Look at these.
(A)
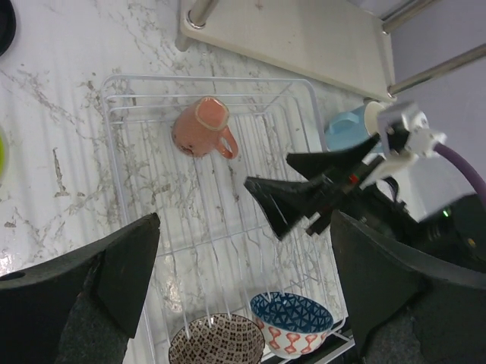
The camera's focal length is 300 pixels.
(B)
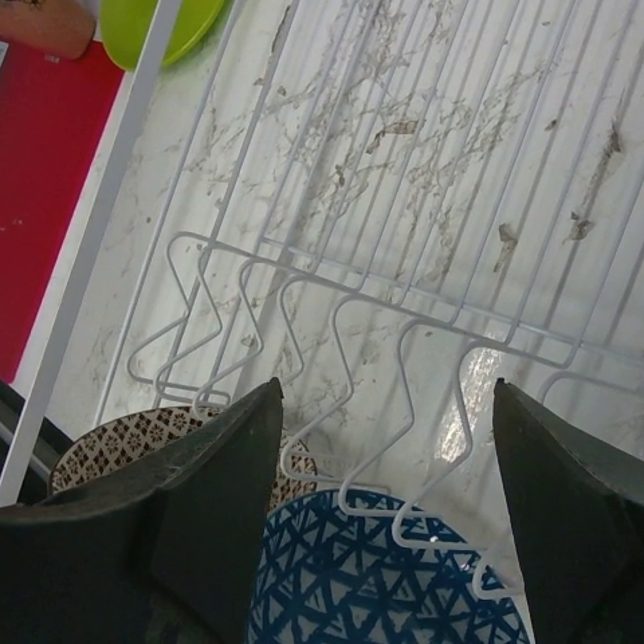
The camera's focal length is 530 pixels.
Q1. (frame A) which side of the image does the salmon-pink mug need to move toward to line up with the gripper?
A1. right

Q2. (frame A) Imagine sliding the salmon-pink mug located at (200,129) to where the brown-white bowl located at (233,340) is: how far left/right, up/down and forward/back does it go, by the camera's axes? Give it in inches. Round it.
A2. 2 inches to the right, 11 inches down, 1 inch forward

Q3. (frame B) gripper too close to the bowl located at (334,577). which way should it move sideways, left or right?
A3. right

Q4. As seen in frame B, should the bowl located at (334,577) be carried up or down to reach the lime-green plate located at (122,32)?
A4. up

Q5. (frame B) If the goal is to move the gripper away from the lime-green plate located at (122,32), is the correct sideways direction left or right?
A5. right

